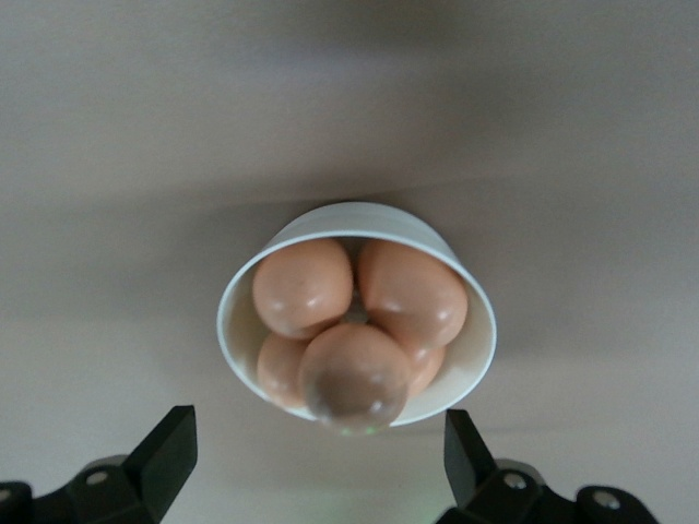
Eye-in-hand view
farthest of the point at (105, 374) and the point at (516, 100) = The point at (105, 374).
